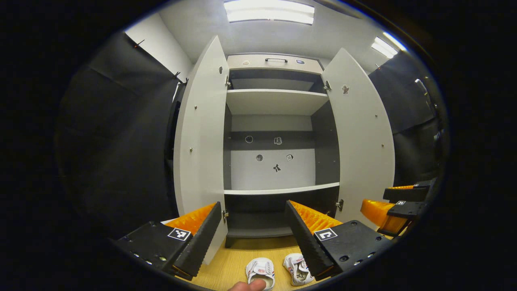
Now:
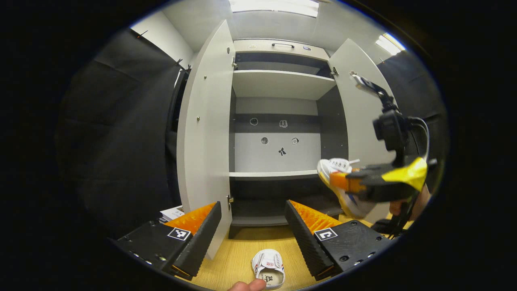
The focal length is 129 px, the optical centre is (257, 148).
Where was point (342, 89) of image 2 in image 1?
[334, 104]
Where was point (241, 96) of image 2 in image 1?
[236, 114]
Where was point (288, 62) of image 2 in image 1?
[281, 78]
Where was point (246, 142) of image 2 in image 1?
[241, 159]
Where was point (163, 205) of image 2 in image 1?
[163, 216]
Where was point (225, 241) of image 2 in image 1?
[221, 249]
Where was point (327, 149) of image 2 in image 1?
[321, 165]
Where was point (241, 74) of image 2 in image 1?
[234, 94]
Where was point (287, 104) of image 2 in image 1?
[281, 121]
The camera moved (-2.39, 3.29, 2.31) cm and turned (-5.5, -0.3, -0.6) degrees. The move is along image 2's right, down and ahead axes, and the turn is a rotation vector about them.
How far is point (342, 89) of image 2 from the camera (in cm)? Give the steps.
In image 1: (334, 104)
Lens distortion: too large to triangulate
Estimated depth ≈ 38.9 cm
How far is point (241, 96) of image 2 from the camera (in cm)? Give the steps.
In image 1: (236, 114)
Lens distortion: too large to triangulate
Estimated depth ≈ 67.1 cm
